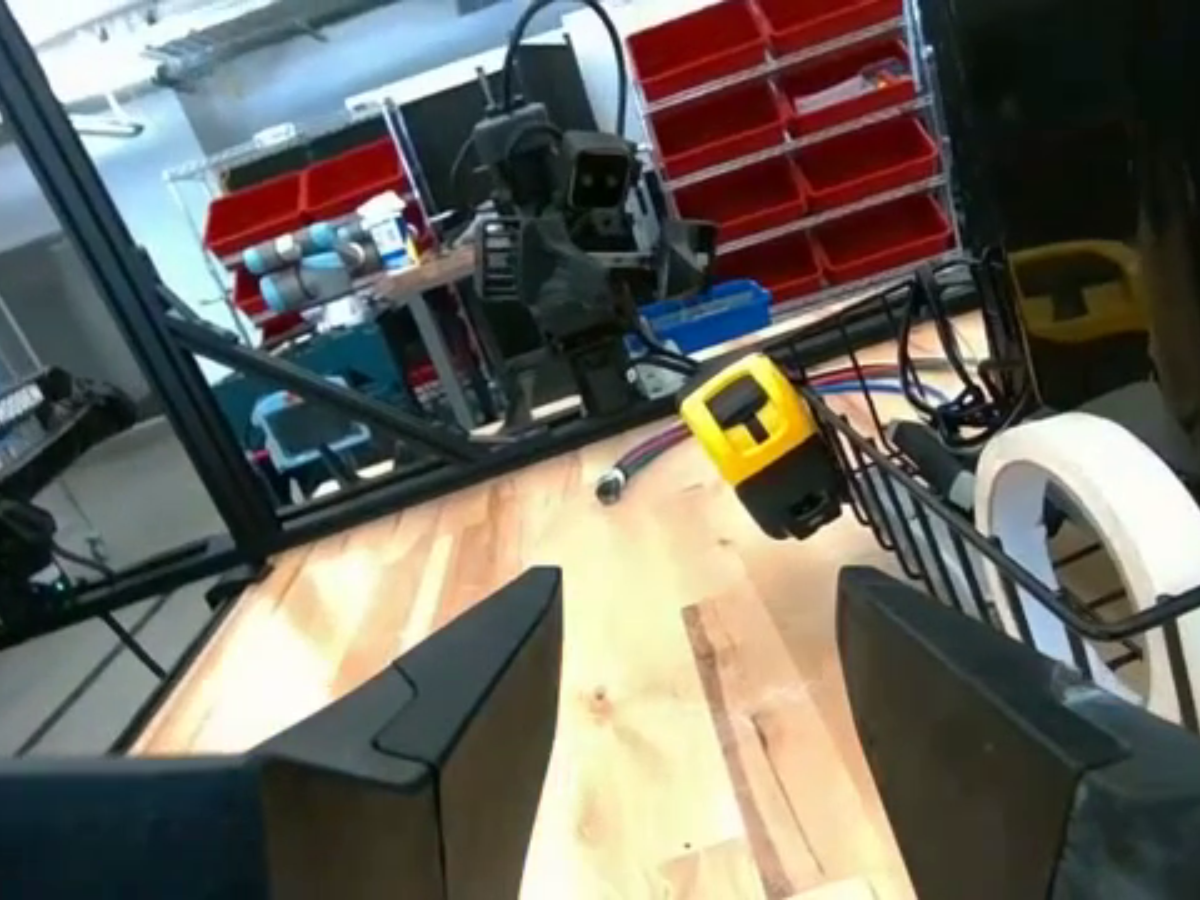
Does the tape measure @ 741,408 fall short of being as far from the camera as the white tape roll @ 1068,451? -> No.
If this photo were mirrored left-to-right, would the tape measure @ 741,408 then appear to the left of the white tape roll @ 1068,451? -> No.
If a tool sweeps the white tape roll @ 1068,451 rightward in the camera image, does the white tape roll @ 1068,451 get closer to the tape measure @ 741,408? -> No.
